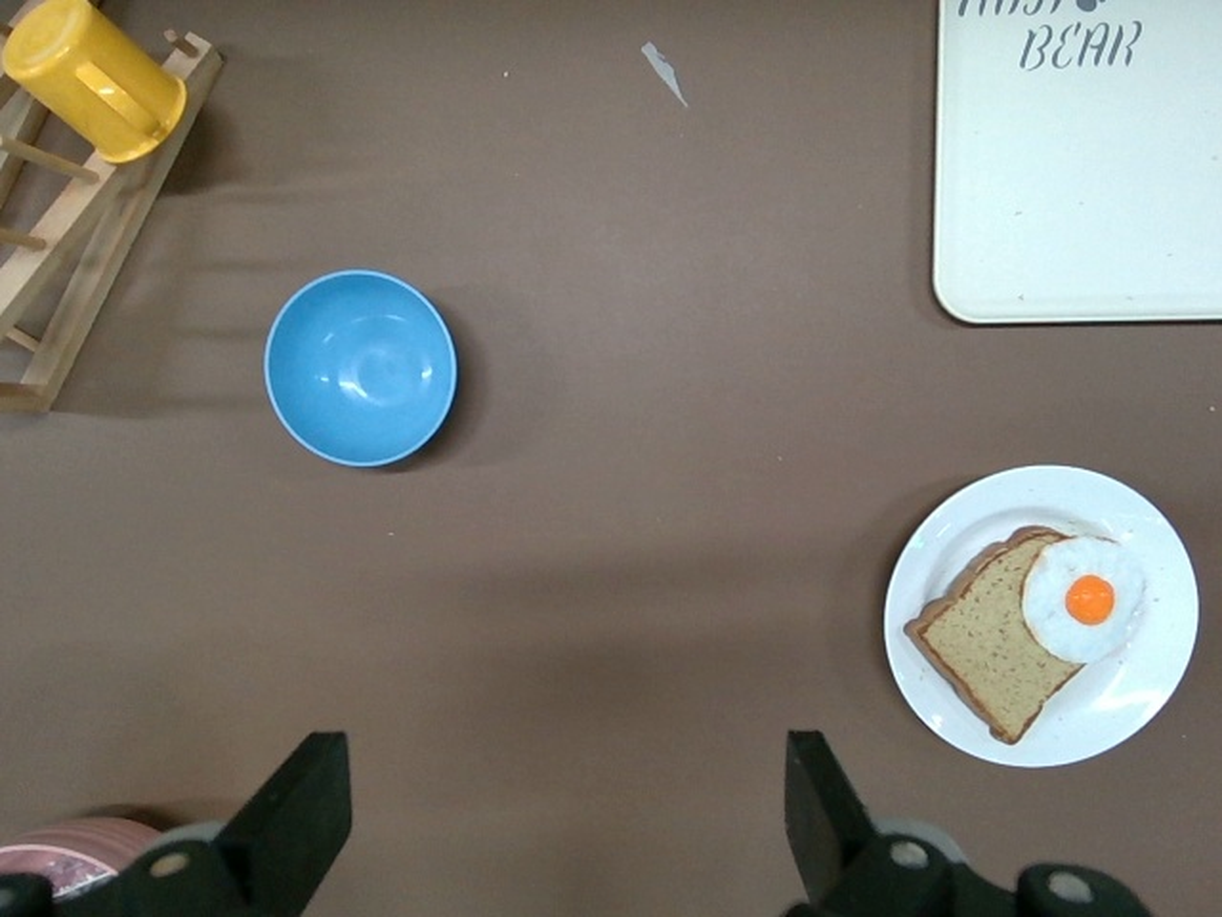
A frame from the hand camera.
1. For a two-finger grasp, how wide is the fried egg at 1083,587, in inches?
3.4 inches.
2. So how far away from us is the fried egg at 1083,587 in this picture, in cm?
51.9 centimeters.
